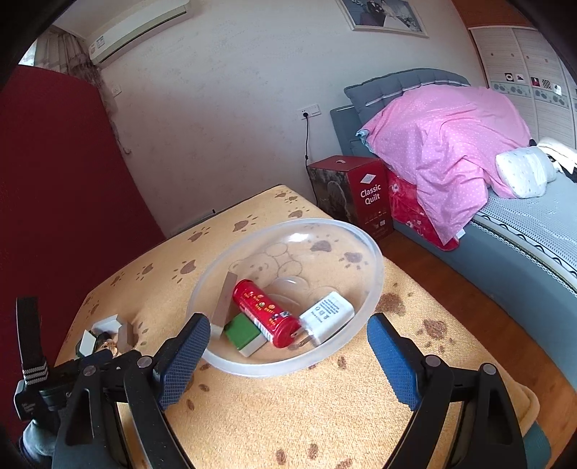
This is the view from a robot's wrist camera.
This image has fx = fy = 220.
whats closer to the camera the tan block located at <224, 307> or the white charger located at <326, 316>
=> the white charger
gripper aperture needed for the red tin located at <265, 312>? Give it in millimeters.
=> 30 mm
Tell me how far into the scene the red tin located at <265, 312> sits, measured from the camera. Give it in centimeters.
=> 20.1 cm
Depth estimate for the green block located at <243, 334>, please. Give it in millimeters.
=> 203 mm
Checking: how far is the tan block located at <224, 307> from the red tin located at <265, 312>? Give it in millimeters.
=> 55 mm
